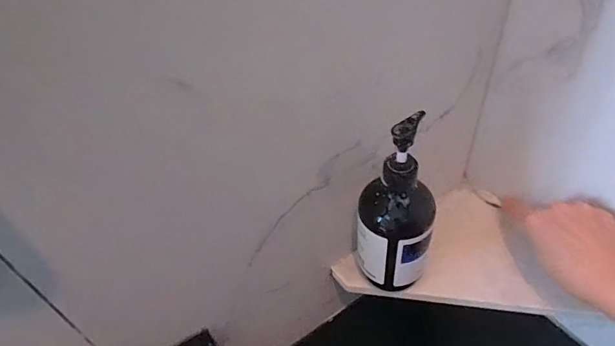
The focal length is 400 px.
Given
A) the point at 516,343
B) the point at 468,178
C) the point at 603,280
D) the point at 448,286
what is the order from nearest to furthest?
the point at 603,280 → the point at 448,286 → the point at 468,178 → the point at 516,343

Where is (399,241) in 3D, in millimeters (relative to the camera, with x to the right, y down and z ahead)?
(85, 63, 371)

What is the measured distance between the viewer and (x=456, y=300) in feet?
1.436

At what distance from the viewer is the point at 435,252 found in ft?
1.599

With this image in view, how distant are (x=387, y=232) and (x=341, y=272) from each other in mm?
118

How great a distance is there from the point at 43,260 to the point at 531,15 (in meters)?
0.450

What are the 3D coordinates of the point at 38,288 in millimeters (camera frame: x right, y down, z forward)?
(-178, 77, 265)

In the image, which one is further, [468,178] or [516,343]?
[516,343]

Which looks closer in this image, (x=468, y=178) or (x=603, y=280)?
(x=603, y=280)

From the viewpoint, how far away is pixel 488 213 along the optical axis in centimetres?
51.2

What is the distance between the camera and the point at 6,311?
26.2 centimetres

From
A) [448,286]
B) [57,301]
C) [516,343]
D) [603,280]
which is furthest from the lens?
[516,343]

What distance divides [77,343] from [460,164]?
1.608ft

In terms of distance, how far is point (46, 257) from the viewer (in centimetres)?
26.0

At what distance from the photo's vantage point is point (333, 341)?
1.431 m

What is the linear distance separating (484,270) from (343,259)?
6.41 inches

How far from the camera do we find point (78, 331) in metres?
0.306

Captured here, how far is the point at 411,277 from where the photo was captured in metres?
0.418

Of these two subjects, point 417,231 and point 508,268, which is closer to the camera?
point 417,231

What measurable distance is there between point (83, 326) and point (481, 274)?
40.2cm

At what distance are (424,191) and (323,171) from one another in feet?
0.331

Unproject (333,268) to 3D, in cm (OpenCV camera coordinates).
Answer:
(3.0, 11.3, 47.3)

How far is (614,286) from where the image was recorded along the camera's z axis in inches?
13.07
